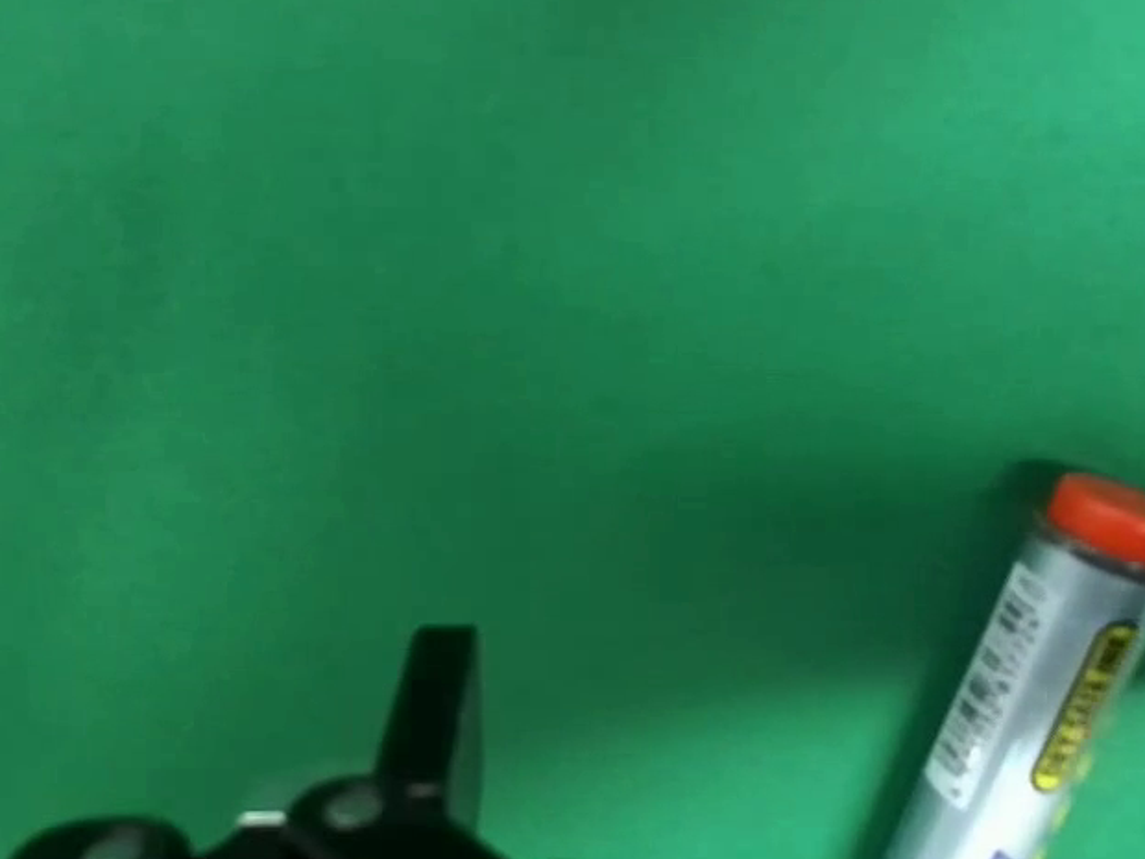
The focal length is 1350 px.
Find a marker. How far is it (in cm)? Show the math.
Position in the image: (1101, 556)
Endpoints: (949, 708), (1085, 770)
Size in the image = sqrt((1085 - 949)^2 + (770 - 708)^2) = 149 px
Real size ≈ 1.8 cm
Depth = focal length * real size / size in the image = 1350 * 1.8 / 149 = 16.3 cm
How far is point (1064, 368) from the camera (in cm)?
17.0
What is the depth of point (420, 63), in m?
0.165
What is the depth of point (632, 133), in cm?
16.6
